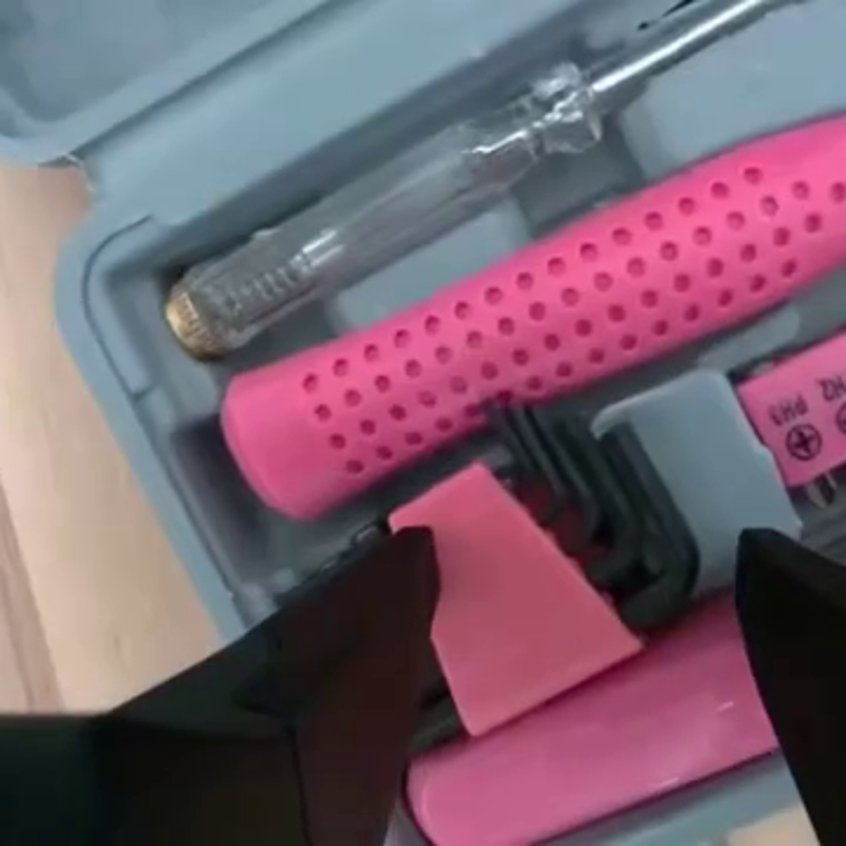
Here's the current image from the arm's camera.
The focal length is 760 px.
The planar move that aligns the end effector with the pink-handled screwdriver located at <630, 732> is one centimetre to the right and two centimetres down.
